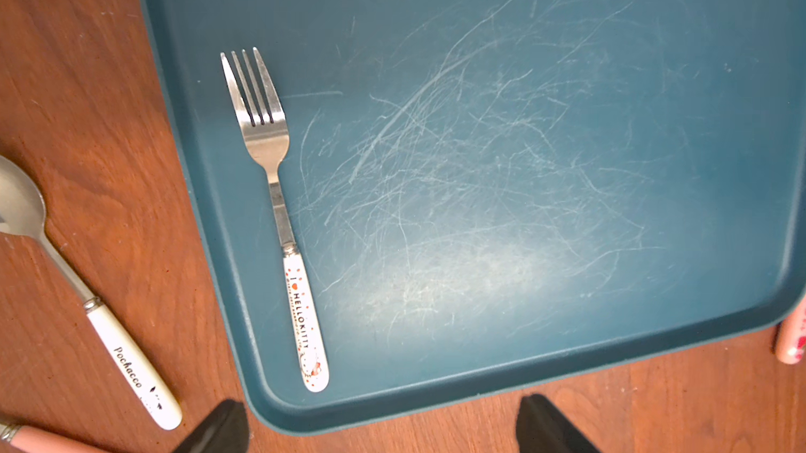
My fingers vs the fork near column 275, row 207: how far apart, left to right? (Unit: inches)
left 2.4 inches
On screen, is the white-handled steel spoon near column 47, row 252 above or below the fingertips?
above
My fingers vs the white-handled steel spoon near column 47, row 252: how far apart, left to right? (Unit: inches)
left 7.0 inches
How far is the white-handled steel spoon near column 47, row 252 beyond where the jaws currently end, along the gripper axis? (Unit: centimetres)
9.2 centimetres
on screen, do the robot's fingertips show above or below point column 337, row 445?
above
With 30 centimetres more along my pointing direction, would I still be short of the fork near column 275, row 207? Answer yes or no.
no
